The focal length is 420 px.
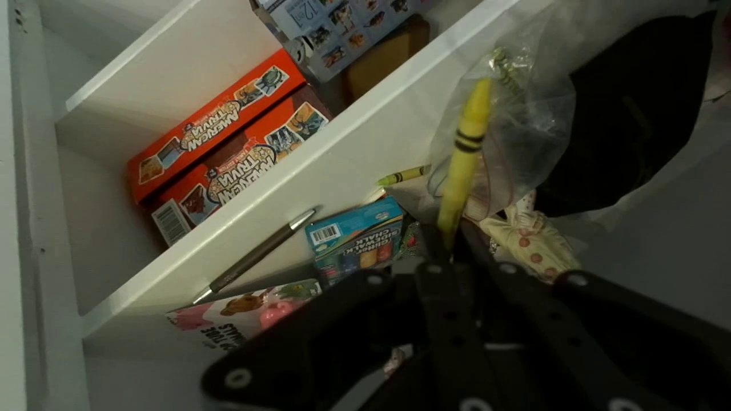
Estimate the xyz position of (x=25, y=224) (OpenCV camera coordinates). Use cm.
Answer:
(-28.8, 1.4, 35.3)

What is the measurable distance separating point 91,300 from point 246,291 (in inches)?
5.47

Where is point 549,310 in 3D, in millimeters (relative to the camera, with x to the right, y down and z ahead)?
(43, 25, 99)

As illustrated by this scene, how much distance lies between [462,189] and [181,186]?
0.47 metres

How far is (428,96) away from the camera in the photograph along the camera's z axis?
1.070ft

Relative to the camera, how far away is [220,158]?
529 mm

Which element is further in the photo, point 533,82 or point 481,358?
point 533,82

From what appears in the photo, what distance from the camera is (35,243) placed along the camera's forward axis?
0.35 m

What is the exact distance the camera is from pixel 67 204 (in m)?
0.44

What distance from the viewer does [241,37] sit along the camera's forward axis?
521mm

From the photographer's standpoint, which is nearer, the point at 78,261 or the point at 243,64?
the point at 78,261

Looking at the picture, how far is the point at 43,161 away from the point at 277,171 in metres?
0.28

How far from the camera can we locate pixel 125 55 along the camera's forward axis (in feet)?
1.59

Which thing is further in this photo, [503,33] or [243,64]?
[243,64]

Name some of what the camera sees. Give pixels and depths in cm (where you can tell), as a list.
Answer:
- yellow-green crayon [404,176]: 38.2 cm
- clear bag [536,120]
- chalk box [356,234]: 37.0 cm
- yellow crayon [468,136]: 13.2 cm
- pen [259,257]: 35.9 cm

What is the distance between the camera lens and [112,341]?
0.36m

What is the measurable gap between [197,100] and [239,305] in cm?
30.4

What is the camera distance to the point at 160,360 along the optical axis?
0.42 meters
